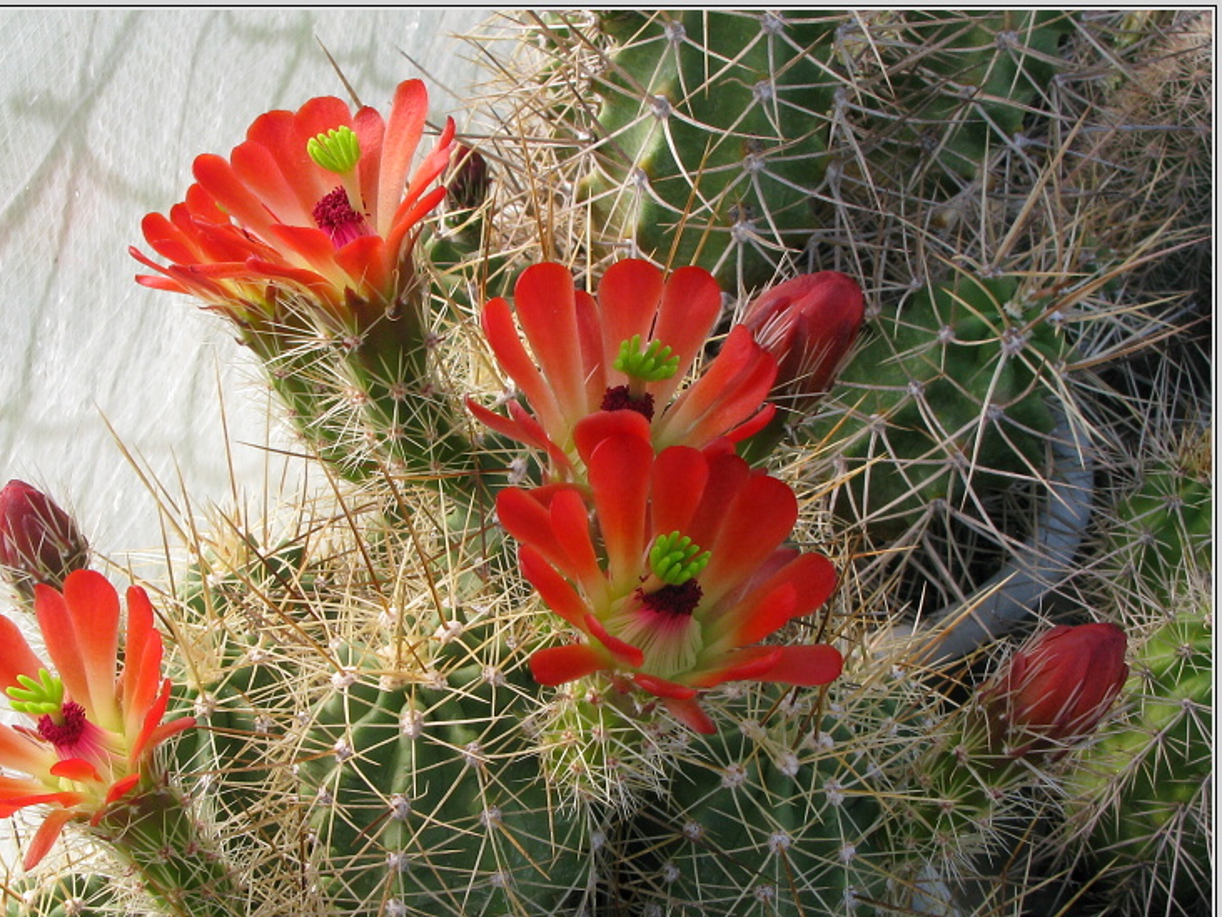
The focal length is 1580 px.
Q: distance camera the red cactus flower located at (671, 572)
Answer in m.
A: 0.218 m or so.
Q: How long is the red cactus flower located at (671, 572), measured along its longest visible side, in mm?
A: Looks like 51 mm.
